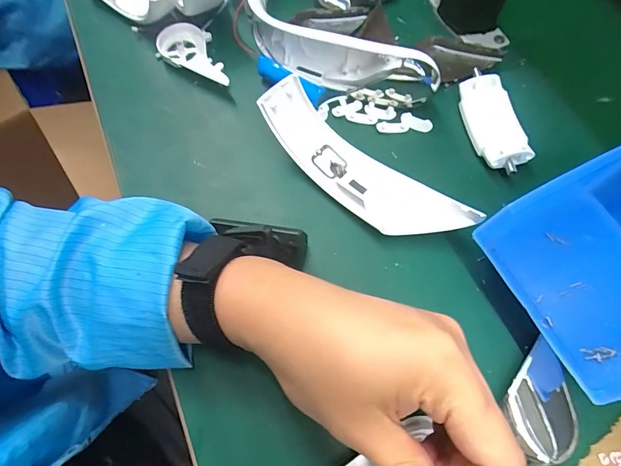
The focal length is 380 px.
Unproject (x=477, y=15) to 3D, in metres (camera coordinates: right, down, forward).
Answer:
(0.164, -0.213, 0.372)

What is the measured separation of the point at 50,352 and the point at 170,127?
0.20 m

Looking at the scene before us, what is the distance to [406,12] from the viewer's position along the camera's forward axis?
387mm

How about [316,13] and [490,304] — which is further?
[316,13]

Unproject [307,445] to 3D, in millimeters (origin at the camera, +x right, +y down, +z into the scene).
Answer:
(-2, 134, 239)

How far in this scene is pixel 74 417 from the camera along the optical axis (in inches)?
10.58

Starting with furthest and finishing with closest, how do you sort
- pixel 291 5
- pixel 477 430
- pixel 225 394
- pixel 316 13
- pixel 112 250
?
1. pixel 291 5
2. pixel 316 13
3. pixel 225 394
4. pixel 112 250
5. pixel 477 430

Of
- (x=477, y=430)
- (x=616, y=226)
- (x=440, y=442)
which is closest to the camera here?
(x=477, y=430)

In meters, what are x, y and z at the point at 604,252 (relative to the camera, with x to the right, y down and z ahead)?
(0.219, 0.014, 0.284)

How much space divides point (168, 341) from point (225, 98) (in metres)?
0.22

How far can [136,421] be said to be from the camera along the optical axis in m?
0.37

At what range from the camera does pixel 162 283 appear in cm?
19.9

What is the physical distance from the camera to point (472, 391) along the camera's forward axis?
145mm

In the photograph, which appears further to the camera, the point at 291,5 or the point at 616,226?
the point at 291,5

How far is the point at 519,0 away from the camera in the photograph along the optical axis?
0.35m

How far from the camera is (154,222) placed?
0.22 meters

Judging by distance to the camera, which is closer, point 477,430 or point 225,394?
point 477,430

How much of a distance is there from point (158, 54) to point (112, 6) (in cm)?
8.0

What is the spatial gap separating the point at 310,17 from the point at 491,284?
0.29 metres

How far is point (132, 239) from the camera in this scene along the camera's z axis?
217 millimetres

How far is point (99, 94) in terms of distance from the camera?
0.35 metres

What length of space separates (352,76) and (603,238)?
0.24 metres

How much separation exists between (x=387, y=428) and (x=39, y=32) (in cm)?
100.4
